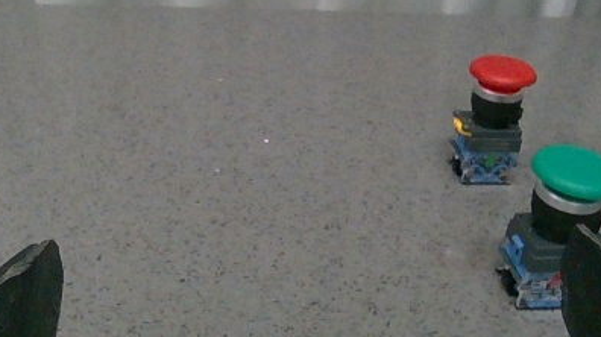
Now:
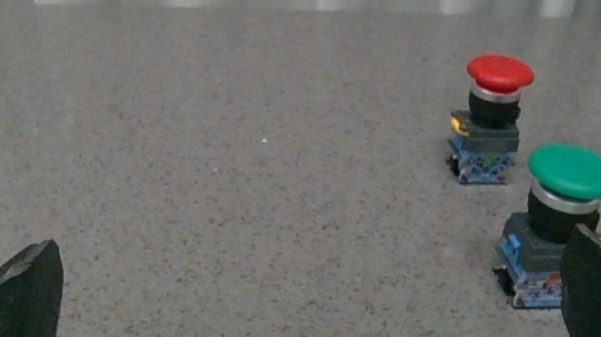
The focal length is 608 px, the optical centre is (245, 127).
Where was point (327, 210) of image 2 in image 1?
[329, 210]
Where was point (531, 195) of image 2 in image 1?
[535, 195]
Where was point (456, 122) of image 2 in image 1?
[458, 122]
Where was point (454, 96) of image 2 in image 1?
[456, 96]
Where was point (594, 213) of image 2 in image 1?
[597, 213]
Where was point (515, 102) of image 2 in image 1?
[517, 102]
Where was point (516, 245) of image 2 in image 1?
[519, 245]
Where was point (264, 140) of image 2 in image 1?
[266, 140]
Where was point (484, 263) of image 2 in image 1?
[487, 263]
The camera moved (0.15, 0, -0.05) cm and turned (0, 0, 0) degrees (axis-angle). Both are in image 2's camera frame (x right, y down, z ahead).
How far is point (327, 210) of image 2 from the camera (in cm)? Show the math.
In image 1: (329, 210)
Lens distortion: small
Without the rotation = (329, 210) rotated by (0, 0, 0) degrees = (329, 210)
Shift in x = 329 - 327 = 2 px, too small to triangulate
Depth by eye ≈ 36.2 cm
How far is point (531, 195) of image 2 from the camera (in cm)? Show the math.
In image 1: (535, 195)
Lens distortion: small
Without the rotation = (535, 195) rotated by (0, 0, 0) degrees = (535, 195)
Shift in x = 535 - 531 = 4 px, too small to triangulate
Depth by eye ≈ 28.1 cm
